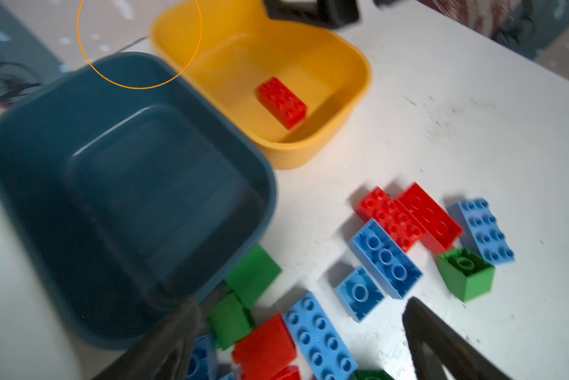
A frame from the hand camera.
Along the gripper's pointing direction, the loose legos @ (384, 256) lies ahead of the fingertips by 9.5 centimeters.
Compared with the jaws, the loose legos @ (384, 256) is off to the right.
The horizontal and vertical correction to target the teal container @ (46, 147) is 25.4 centimeters to the left and 2.3 centimeters up.
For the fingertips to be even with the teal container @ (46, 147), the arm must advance 15.0 centimeters.
